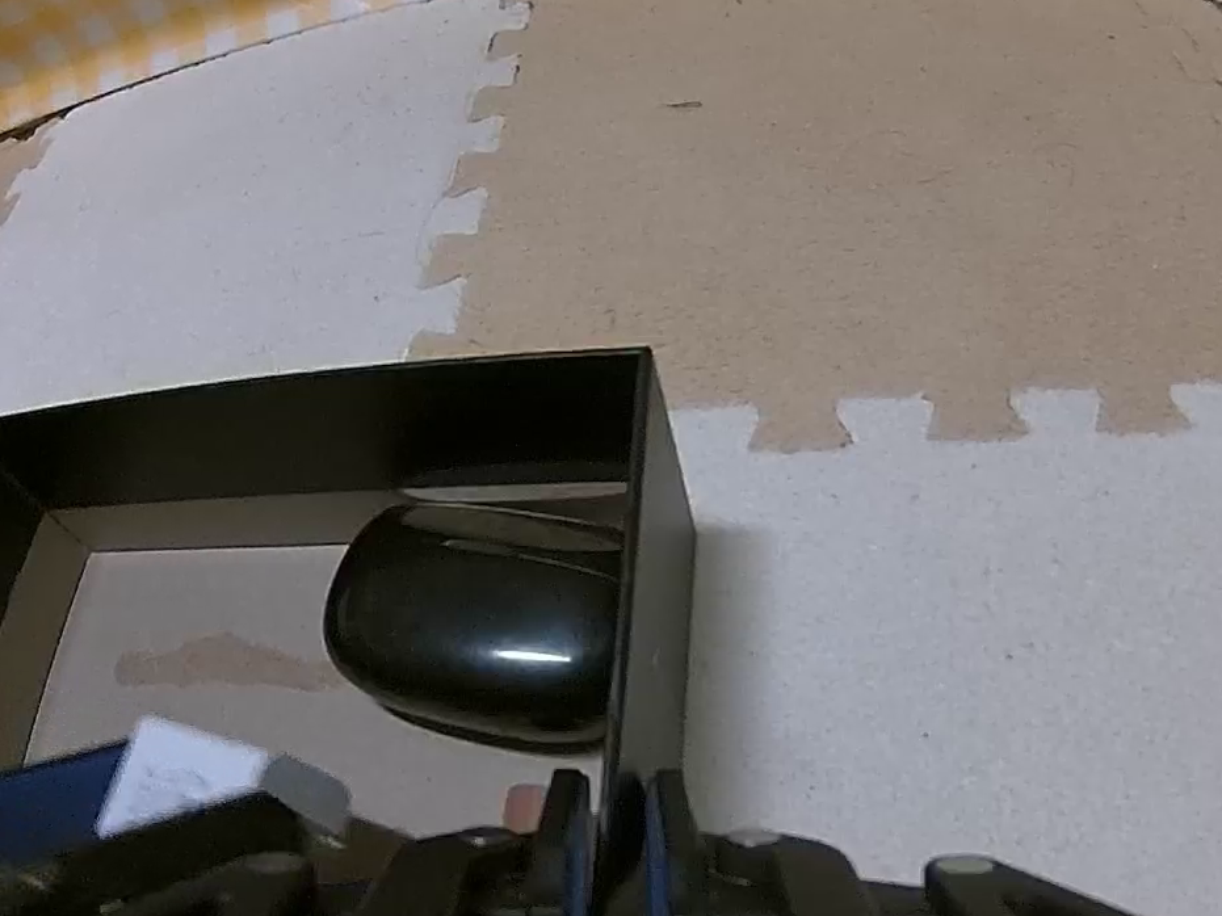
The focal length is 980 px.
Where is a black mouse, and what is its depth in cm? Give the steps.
Location: (475, 624)
Edges: (457, 735), (485, 507)
Size in the image = √((485 - 457)² + (735 - 507)²) = 230 px
Real size ≈ 5.1 cm
Depth = focal length · real size / size in the image = 980 · 5.1 / 230 = 21.7 cm
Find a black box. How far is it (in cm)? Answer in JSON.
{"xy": [264, 463], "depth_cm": 22.8}
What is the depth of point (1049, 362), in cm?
24.7
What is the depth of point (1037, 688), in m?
0.204
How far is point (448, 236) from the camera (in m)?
0.319
